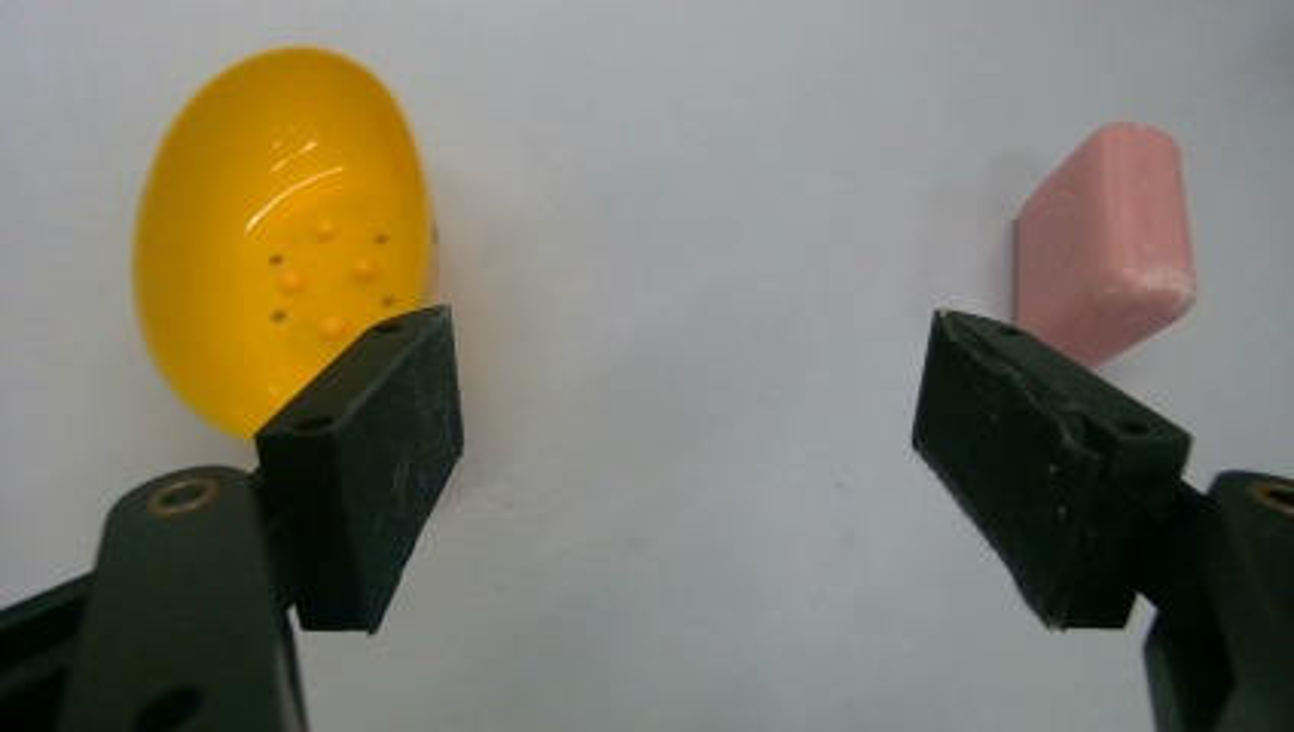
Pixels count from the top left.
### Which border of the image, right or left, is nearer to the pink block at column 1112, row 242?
right

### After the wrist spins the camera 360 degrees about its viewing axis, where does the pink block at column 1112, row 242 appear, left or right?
right

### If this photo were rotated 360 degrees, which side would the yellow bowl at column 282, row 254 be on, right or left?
left

